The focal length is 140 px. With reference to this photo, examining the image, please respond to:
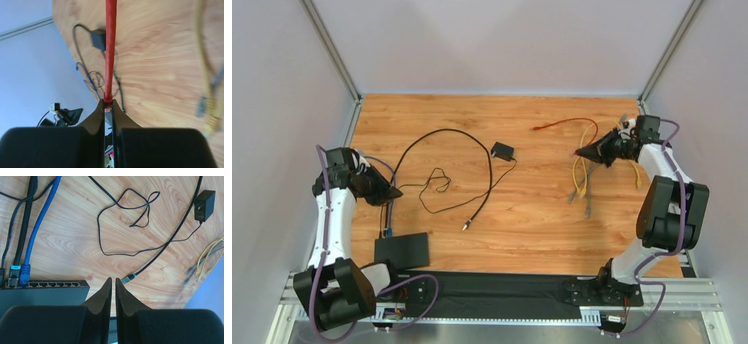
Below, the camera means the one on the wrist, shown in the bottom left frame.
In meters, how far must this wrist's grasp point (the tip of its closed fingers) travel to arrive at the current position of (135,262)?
0.222

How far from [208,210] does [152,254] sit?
0.197 meters

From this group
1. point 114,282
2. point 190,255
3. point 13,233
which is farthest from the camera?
point 190,255

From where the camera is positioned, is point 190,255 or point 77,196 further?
point 190,255

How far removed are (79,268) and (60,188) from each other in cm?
14.3

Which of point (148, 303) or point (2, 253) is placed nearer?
point (2, 253)

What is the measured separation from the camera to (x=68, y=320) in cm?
3.0

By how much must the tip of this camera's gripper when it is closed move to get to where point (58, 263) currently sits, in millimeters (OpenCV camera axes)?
(-99, -16, 93)

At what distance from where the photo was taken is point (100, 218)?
246mm

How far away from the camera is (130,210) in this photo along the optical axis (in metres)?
0.273

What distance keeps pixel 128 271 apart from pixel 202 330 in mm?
332

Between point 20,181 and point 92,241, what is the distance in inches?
5.30

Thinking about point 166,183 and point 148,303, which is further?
point 148,303

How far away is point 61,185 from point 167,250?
1.110 feet

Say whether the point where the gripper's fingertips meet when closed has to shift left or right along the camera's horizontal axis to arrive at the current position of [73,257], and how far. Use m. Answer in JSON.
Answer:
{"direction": "left", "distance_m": 0.076}

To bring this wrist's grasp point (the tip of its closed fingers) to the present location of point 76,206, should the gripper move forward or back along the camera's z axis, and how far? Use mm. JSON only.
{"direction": "forward", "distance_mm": 64}

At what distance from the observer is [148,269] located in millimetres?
411

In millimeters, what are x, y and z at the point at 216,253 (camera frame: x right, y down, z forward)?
(515, -36, 681)

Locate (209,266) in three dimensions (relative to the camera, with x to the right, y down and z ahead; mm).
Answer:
(504, 29, 715)

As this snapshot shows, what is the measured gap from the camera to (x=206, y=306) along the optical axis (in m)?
0.802

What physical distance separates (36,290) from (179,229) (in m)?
0.382

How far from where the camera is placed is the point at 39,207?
7.36 inches

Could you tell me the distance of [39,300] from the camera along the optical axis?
0.230m

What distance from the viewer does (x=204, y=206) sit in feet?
1.178

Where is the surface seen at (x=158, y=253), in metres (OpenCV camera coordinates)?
(0.128, -0.022, 0.398)

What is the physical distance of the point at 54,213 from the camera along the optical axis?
0.659 ft

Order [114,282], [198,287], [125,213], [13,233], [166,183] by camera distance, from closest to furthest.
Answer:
[114,282] → [13,233] → [125,213] → [166,183] → [198,287]
